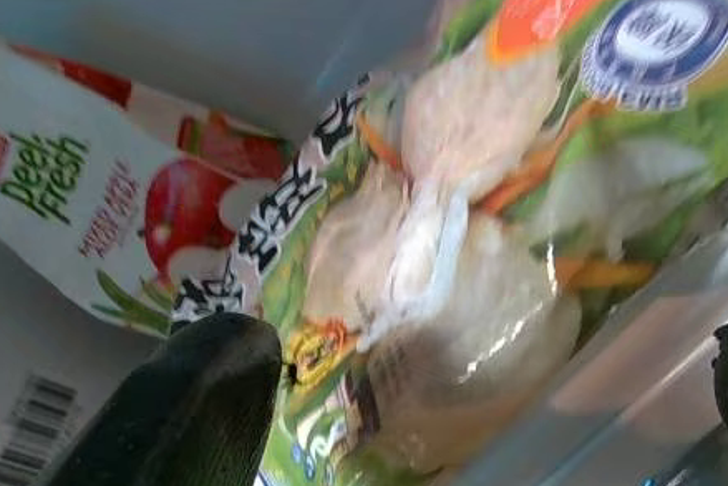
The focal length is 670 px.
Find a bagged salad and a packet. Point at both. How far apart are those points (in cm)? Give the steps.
Bagged salad: pixel (612, 68), depth ≈ 10.8 cm
Packet: pixel (120, 184), depth ≈ 22.5 cm
Offset across the image ≈ 13.6 cm
Depth offset = 22.5 − 10.8 = 11.7 cm
Total distance = √(offset across the image² + depth offset²) = √(13.6² + 11.7²) = 17.9 cm
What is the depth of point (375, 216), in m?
0.146
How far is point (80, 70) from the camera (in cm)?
22.9
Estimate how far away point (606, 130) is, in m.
0.104
